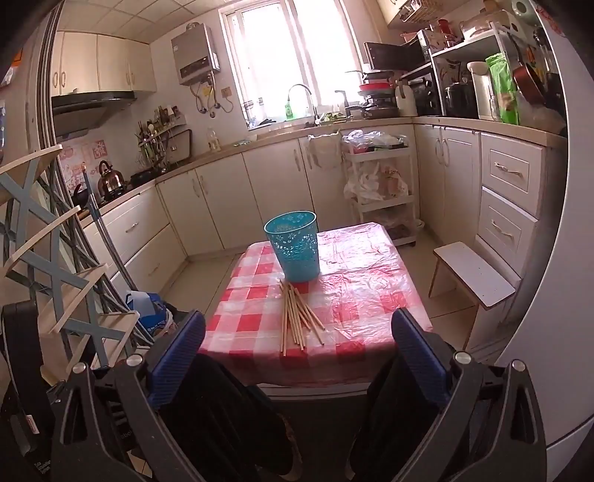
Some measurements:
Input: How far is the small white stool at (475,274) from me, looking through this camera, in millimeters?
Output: 654 mm.
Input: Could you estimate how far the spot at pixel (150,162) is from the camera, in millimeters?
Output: It's 1736 mm away.
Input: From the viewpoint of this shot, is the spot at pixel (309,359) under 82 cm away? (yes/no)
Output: Yes.
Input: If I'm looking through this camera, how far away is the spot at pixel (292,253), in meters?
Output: The spot at pixel (292,253) sits about 0.566 m away.
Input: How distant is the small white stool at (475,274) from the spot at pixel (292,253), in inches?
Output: Close to 26.8 in.
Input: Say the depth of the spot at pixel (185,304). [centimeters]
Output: About 134.5 cm.
